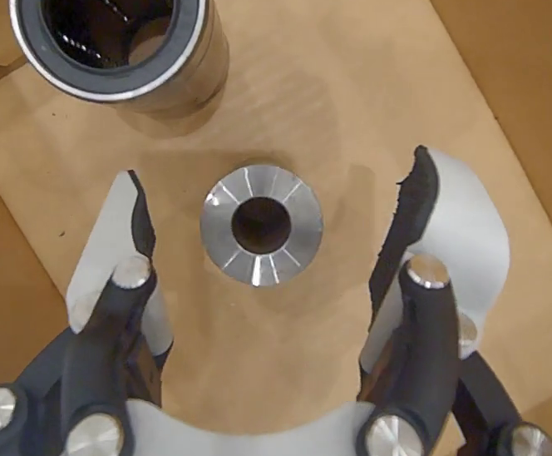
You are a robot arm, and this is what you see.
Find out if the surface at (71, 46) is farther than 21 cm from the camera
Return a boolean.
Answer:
false
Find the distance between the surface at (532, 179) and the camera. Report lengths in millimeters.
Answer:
approximately 158 mm
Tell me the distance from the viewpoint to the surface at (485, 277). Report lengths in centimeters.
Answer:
approximately 8.7 cm
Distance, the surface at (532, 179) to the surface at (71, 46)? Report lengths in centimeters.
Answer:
approximately 17.2 cm
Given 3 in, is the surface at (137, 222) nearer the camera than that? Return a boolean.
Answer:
false
